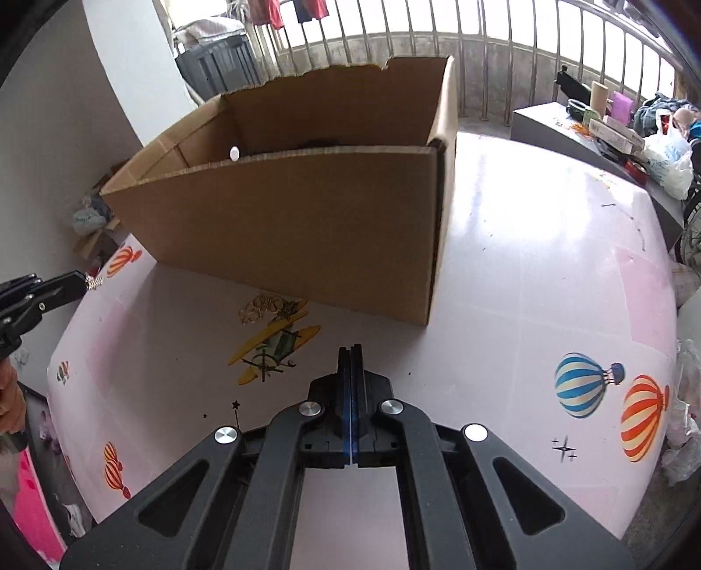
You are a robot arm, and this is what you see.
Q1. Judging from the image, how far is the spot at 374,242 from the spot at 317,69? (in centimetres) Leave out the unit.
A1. 24.8

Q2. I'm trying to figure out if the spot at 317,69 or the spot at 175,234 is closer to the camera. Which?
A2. spot at 175,234

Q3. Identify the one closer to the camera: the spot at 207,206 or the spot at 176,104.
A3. spot at 207,206

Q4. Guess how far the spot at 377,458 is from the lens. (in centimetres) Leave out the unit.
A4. 6.7

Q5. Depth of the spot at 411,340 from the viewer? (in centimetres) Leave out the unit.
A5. 15.3

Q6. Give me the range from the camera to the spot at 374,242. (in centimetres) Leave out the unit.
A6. 10.6

